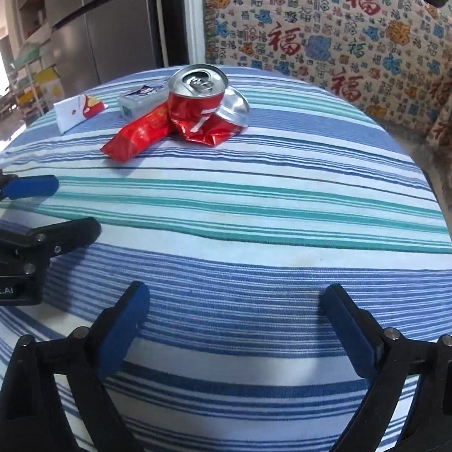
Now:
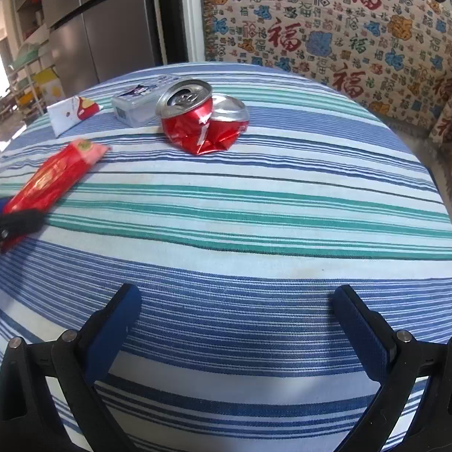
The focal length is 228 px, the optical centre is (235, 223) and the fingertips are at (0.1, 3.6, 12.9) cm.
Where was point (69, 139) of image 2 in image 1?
[74, 136]
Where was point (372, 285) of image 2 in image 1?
[368, 273]
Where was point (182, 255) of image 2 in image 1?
[189, 244]
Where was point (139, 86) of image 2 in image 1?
[144, 86]
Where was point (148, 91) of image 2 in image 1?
[154, 91]
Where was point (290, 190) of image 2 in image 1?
[290, 186]
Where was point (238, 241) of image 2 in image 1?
[243, 232]
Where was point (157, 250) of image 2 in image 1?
[165, 239]
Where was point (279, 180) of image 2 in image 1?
[280, 177]
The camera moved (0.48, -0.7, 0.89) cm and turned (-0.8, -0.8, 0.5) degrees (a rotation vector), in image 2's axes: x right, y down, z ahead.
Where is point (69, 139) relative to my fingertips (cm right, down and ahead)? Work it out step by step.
Match in image 1: (74, 136)
Lens distortion: too large to triangulate
Estimated depth: about 21.5 cm
Right of the camera: about -21.1 cm
Down from the camera: about -10.6 cm
Offset = (right, down, depth) - fingertips = (-21.1, -10.6, 21.5) - (0.1, 3.6, 12.9) = (-21.2, -14.2, 8.6) cm
Between the fingers? no
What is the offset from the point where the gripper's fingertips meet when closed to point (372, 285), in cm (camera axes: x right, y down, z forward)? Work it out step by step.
Match in image 1: (368, 273)
Lens distortion: too large to triangulate
Estimated depth: about 10.9 cm
Right of the camera: about 7.8 cm
Down from the camera: about 3.5 cm
Offset = (right, down, depth) - fingertips = (7.8, 3.5, 10.9) - (0.1, 3.6, 12.9) = (7.7, -0.1, -2.0) cm
Between the fingers? no
